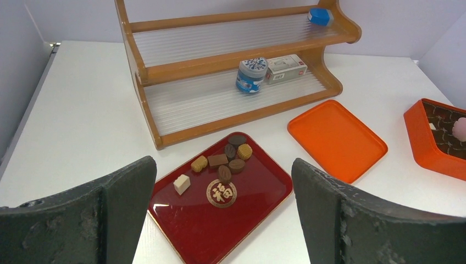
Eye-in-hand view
[request] If the picture were mirrored horizontally, on which side of the orange lid at (337, 139) would the brown chocolate at (223, 171) show up, left or right?
[reply] right
[request] In standard image coordinates, is the x value of the orange lid at (337, 139) greater than half the image width?
[reply] yes
